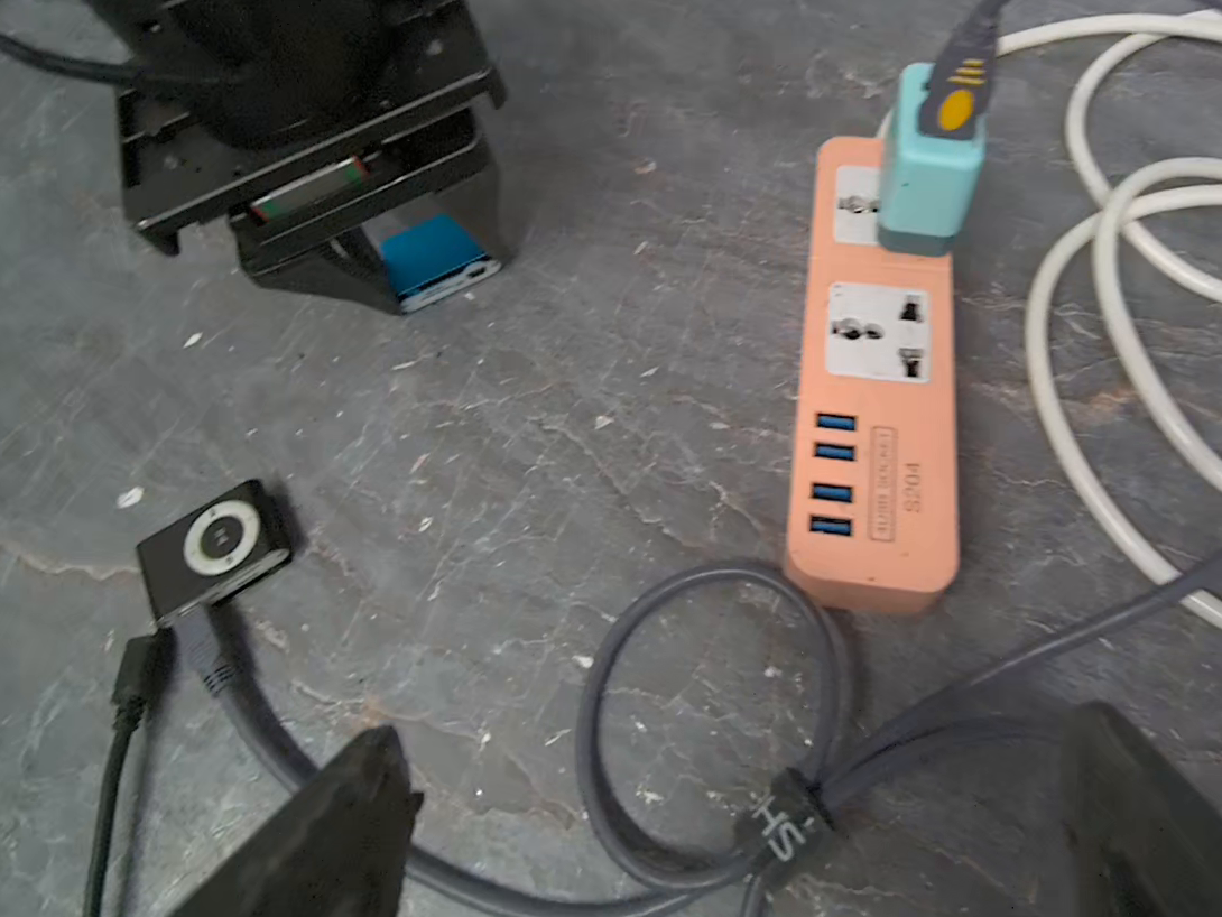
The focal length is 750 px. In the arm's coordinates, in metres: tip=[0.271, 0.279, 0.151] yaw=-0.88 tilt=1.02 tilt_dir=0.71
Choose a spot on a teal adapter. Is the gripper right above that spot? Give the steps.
Teal adapter: pixel (928, 170)
Going straight down, the gripper lands at: (735, 829)
Error right in the picture ≈ 0.059 m
Error up in the picture ≈ 0.160 m
Picture right, in the arm's axes = (cos(yaw), sin(yaw)) = (cos(-0.88), sin(-0.88)) = (0.637, -0.771)
Picture up, in the arm's axes = (-sin(yaw), cos(yaw)) = (0.771, 0.637)
Move = error right × picture right + error up × picture up = 0.059 × (0.637, -0.771) + 0.160 × (0.771, 0.637) = (0.161, 0.056) m
Goal = tip + move = (0.271, 0.279) + (0.161, 0.056) = (0.432, 0.335) m
Length of the move = √(0.161² + 0.056²) = 0.170 m
Lined up (within 0.02 m)? 0.170 ≥ 0.02, so no
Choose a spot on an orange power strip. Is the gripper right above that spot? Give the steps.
Orange power strip: pixel (876, 521)
Going straight down, the gripper lands at: (735, 829)
Error right in the picture ≈ 0.042 m
Error up in the picture ≈ 0.073 m
Picture right, in the arm's axes = (cos(yaw), sin(yaw)) = (cos(-0.88), sin(-0.88)) = (0.637, -0.771)
Picture up, in the arm's axes = (-sin(yaw), cos(yaw)) = (0.771, 0.637)
Move = error right × picture right + error up × picture up = 0.042 × (0.637, -0.771) + 0.073 × (0.771, 0.637) = (0.083, 0.014) m
Goal = tip + move = (0.271, 0.279) + (0.083, 0.014) = (0.354, 0.293) m
Length of the move = √(0.083² + 0.014²) = 0.084 m
Lined up (within 0.02 m)? 0.084 ≥ 0.02, so no
